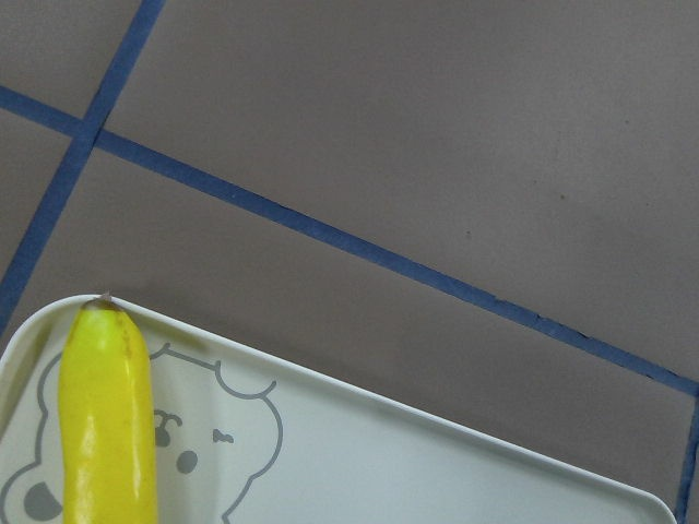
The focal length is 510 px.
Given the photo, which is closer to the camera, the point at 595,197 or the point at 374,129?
the point at 374,129

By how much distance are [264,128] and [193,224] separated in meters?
0.064

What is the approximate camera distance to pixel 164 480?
0.235m

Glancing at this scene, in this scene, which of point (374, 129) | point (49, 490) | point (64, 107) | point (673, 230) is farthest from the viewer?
point (673, 230)

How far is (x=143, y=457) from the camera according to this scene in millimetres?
206

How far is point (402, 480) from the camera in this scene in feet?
0.876

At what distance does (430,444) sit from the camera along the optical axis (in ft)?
0.898

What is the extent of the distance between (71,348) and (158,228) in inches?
2.78

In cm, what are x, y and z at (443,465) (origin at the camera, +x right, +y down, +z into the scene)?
(5.1, 10.9, 27.5)

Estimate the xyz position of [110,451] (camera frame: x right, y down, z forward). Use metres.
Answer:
(-0.094, 0.073, 0.199)

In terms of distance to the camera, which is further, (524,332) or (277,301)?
(524,332)

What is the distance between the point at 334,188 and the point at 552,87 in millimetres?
162

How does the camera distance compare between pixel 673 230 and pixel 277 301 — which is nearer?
pixel 277 301

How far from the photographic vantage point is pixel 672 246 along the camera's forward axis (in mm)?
338

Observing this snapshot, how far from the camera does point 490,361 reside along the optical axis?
0.292m

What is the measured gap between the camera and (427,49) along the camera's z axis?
0.302 metres

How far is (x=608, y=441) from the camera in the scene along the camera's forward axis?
308 mm

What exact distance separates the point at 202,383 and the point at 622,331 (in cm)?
25.4

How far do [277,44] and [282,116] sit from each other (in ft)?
0.133

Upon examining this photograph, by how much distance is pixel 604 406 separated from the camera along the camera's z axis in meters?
0.310

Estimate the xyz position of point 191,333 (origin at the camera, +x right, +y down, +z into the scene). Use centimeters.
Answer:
(-7.5, 3.3, 24.0)

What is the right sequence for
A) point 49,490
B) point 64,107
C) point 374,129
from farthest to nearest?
point 374,129, point 64,107, point 49,490

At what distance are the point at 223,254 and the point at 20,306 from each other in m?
0.092
